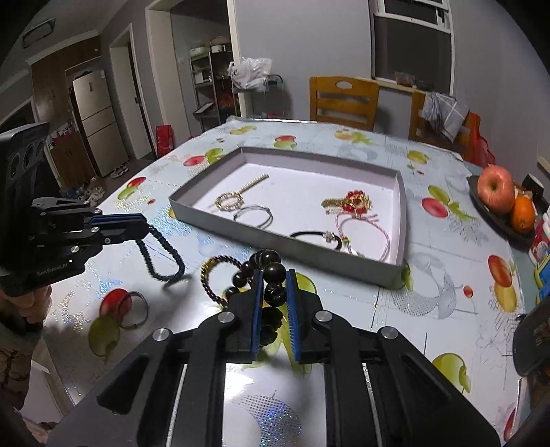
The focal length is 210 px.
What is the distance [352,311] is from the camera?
17.1 centimetres

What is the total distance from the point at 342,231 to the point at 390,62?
1323mm

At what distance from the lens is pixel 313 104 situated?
1111 millimetres

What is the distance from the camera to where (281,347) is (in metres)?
0.154

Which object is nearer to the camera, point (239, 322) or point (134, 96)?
point (239, 322)

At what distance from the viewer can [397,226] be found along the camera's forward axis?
0.218 metres

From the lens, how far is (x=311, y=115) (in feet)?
3.791

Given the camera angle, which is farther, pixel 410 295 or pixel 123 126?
pixel 123 126

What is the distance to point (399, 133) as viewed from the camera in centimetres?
104.1

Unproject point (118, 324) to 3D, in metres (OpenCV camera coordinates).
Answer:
(-0.167, 0.107, 0.166)

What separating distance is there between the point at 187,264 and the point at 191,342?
17.2 cm

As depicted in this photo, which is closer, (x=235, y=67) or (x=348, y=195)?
(x=348, y=195)

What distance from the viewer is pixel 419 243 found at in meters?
0.221

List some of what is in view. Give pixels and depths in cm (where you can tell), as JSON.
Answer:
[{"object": "silver bangle", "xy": [134, 309]}, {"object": "black large-bead bracelet", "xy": [271, 289]}, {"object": "thin dark purple bead bracelet", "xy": [215, 275]}, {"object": "dark small-bead bracelet", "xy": [165, 254]}, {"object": "grey shallow tray", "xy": [292, 248], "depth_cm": 20.6}]

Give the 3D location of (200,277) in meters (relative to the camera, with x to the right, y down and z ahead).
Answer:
(-0.078, 0.056, 0.213)

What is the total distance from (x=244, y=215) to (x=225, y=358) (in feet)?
0.750

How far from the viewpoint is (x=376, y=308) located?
0.169 m

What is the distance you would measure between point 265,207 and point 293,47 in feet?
4.318
